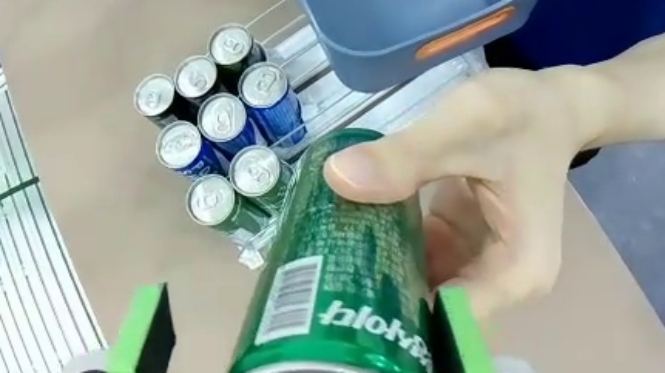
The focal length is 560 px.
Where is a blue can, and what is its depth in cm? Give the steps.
Pixel: (269, 97)
Endpoints: (251, 117), (295, 94)
Apparent size = √((295 - 251)² + (117 - 94)²) = 50 px
True size ≈ 5.5 cm
Distance = focal length × true size / apparent size = 560 × 5.5 / 50 = 61.6 cm
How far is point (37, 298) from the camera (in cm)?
85.9
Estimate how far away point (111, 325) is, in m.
0.738
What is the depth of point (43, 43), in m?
0.930
